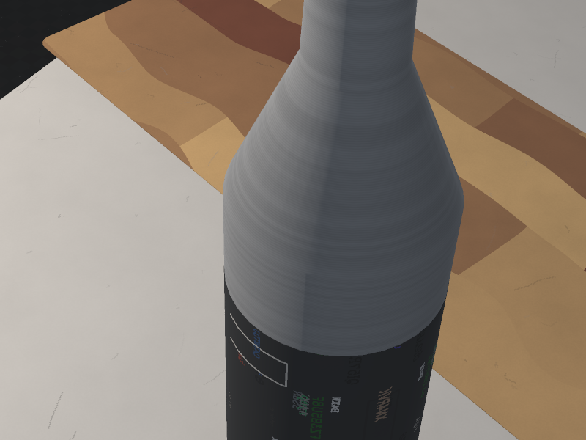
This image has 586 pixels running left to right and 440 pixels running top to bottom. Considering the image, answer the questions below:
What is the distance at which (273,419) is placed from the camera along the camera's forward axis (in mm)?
376

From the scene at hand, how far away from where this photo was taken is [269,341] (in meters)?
0.35

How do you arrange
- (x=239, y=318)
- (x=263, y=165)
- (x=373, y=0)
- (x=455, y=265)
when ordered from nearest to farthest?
(x=373, y=0) < (x=263, y=165) < (x=239, y=318) < (x=455, y=265)

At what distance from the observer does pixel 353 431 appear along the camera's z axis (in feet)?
1.22

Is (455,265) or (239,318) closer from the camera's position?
(239,318)

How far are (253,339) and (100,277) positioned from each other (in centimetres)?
22.6

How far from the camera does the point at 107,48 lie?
70.5cm

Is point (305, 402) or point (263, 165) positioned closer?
point (263, 165)

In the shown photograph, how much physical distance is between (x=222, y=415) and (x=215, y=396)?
11 mm

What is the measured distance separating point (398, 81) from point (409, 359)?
0.10 meters

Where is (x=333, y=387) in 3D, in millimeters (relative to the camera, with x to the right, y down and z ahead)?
(13, 54, 354)

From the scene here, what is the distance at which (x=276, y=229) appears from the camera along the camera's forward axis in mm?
318

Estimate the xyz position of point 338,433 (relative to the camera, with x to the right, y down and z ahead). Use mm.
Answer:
(16, 73, 372)

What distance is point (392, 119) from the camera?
30.3 centimetres

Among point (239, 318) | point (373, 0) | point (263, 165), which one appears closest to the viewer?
point (373, 0)

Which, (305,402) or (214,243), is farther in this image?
(214,243)

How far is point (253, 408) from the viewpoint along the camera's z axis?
0.38m

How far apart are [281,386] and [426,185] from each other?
0.09 meters

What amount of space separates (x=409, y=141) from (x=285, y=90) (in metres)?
0.04

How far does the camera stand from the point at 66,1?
2.36 m

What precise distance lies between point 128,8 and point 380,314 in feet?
1.52

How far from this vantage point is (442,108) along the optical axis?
67.2cm

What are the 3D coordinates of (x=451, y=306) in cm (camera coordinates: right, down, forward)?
(8.1, 4.4, 55.7)
